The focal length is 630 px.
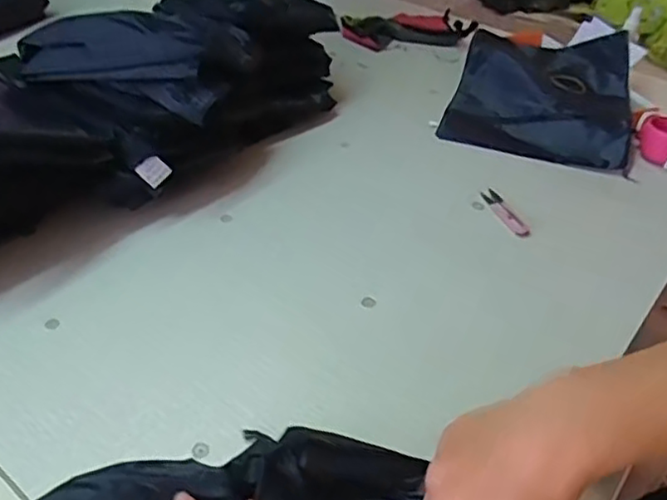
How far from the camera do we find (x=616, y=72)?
1.057 meters

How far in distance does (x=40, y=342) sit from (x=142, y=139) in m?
0.246

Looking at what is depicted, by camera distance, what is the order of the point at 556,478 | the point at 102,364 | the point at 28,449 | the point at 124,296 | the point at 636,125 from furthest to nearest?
1. the point at 636,125
2. the point at 124,296
3. the point at 102,364
4. the point at 28,449
5. the point at 556,478

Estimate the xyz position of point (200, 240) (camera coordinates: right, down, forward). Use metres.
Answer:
(-0.159, -0.012, 0.755)

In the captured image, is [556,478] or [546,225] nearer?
[556,478]

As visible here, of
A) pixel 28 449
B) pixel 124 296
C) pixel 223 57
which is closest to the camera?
pixel 28 449

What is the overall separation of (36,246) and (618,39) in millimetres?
948

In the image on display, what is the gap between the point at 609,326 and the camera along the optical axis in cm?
73.5

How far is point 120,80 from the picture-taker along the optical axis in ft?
2.481

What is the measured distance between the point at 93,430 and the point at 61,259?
0.774 feet

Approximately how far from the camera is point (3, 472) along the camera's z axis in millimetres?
509

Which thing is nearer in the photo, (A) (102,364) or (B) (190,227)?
(A) (102,364)

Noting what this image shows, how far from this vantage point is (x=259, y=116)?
2.862 feet

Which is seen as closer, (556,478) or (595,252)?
(556,478)

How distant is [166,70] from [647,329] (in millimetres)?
631

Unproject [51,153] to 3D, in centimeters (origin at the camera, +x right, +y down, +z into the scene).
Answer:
(-28.0, -9.6, 62.4)

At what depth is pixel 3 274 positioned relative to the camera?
26.68 inches

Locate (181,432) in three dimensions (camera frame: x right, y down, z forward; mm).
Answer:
(-133, 159, 549)

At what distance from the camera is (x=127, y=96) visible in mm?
743

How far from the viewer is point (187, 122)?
0.720 meters

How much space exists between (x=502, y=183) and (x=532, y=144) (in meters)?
0.119

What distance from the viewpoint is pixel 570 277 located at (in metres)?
0.761

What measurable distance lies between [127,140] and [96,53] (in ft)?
0.438
